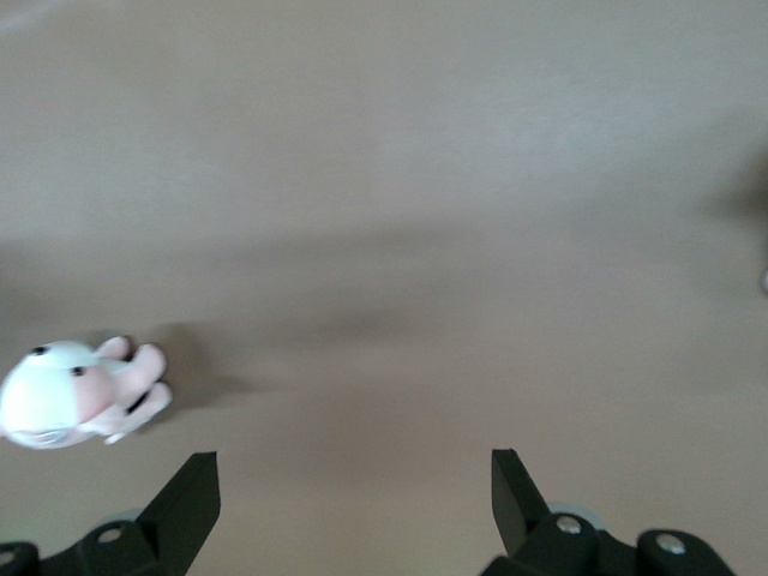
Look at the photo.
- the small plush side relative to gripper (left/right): Left.
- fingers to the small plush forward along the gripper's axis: 0.305 metres.
